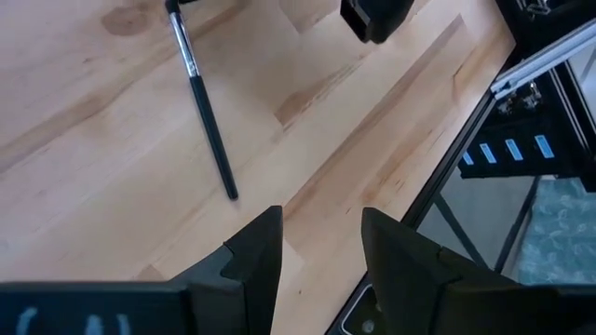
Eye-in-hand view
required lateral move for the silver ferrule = Left.
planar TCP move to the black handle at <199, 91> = Left 75 mm; up 37 mm.
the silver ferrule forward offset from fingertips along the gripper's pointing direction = 112 mm.
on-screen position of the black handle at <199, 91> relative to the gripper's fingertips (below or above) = Above.
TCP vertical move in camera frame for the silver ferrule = Up.
